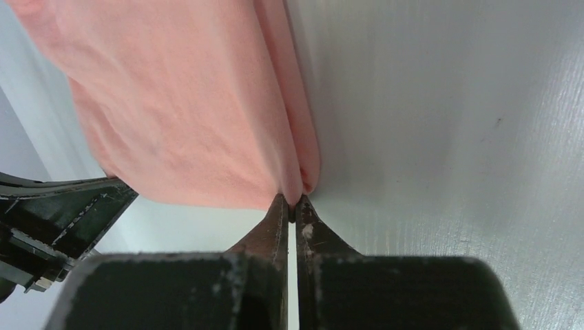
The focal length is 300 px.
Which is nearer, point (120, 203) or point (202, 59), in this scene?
point (202, 59)

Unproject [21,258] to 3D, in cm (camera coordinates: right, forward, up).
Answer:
(-20.5, 22.0, -6.9)

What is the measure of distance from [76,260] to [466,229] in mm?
275

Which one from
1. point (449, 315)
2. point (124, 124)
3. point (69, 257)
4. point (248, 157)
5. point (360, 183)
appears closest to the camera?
point (449, 315)

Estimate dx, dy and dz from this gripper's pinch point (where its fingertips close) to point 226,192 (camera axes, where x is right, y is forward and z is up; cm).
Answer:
(-3.9, 2.4, 0.2)

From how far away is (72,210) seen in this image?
0.240 meters

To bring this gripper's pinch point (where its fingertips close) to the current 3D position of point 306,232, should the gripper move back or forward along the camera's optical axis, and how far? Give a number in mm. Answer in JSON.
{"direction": "back", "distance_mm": 55}

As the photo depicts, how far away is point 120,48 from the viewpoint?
0.171 m

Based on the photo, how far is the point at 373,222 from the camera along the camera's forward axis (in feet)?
0.424

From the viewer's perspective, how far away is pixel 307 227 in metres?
0.097

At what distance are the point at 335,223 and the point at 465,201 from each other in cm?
6.0

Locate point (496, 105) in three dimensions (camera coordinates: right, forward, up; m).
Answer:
(0.058, 0.085, 0.018)

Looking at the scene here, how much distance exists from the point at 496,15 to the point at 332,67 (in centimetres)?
5.2

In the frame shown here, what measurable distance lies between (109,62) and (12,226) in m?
0.146

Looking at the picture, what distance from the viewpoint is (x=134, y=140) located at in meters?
0.209

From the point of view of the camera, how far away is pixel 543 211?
0.290 feet

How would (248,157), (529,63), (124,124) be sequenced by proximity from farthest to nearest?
(124,124)
(248,157)
(529,63)

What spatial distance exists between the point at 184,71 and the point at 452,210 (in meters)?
0.137

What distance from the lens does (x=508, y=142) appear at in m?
0.087

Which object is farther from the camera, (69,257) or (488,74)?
(69,257)

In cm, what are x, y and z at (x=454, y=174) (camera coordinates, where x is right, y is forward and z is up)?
(5.4, 10.0, -0.3)

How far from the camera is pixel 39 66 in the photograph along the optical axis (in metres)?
0.329

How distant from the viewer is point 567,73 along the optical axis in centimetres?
7.3

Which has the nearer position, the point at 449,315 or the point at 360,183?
the point at 449,315

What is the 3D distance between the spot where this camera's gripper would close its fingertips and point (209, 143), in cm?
5.7

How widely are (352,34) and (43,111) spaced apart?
464 mm

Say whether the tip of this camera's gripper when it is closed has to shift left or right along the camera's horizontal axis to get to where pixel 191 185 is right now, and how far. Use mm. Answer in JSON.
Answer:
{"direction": "left", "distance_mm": 66}
